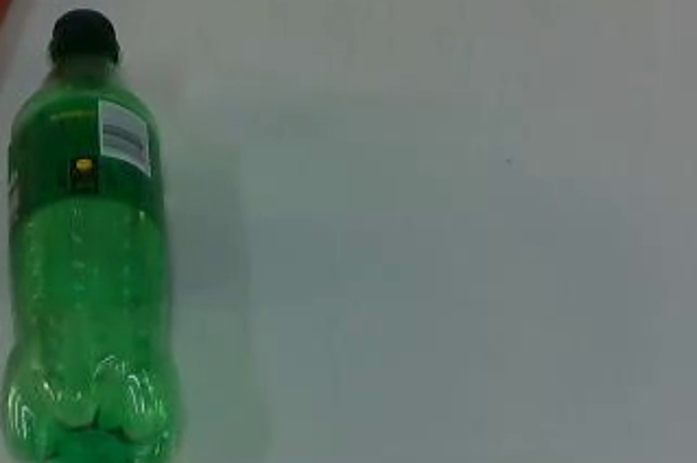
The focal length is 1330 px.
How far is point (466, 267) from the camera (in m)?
0.541
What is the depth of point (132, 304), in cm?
47.6
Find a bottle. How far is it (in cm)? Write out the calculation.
Pixel: (90, 400)
Edges: (9, 252), (167, 252)
Apparent size = 167 − 9 = 158 px
True size ≈ 5.8 cm
Depth = focal length × true size ÷ apparent size = 1330 × 5.8 ÷ 158 = 48.8 cm
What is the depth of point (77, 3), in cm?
67.2
